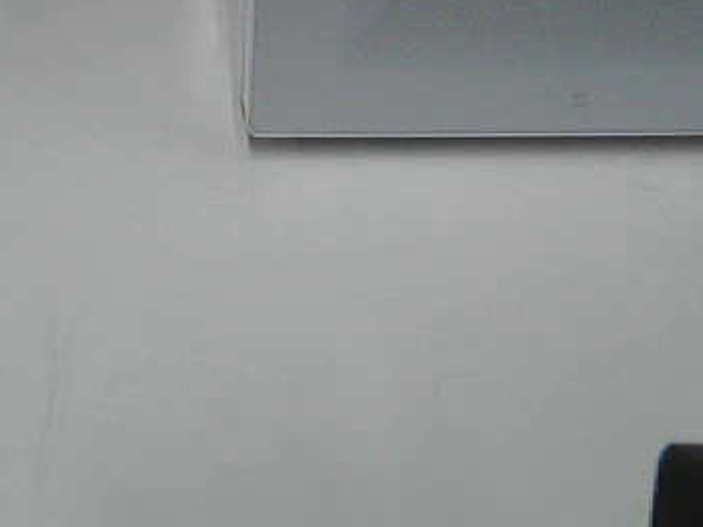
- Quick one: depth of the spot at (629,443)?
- The spot at (629,443) sits about 0.448 m away.
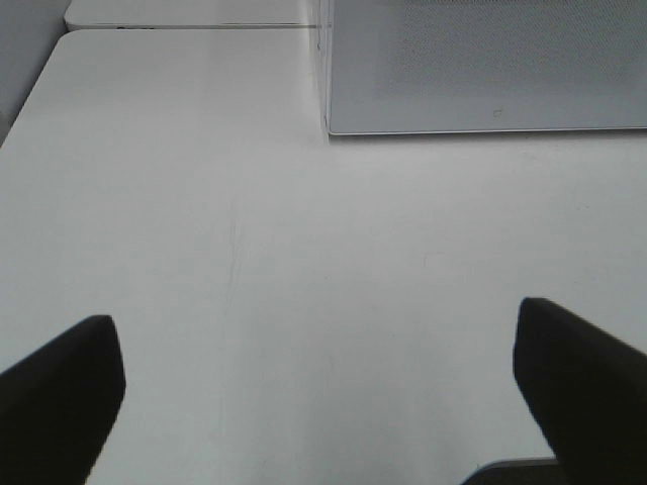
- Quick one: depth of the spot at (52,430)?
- The spot at (52,430) sits about 0.092 m away.
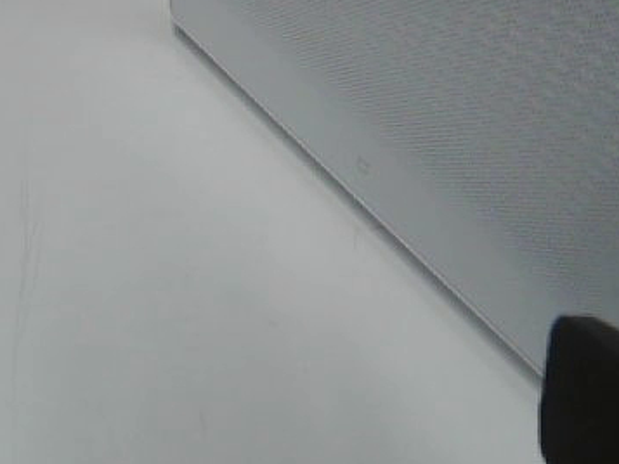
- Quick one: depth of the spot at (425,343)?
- The spot at (425,343) sits about 0.413 m away.
